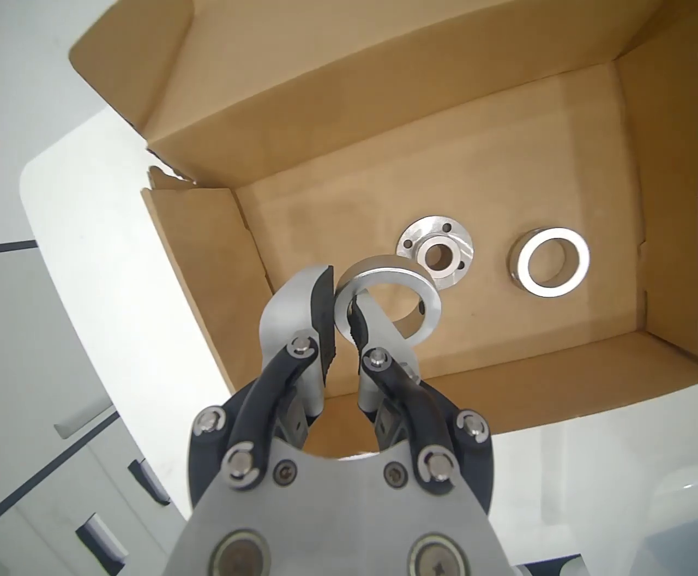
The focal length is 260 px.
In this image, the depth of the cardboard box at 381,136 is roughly 18.7 centimeters.
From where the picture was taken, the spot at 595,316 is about 19.5 centimeters away.
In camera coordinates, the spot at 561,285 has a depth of 18.2 centimeters.
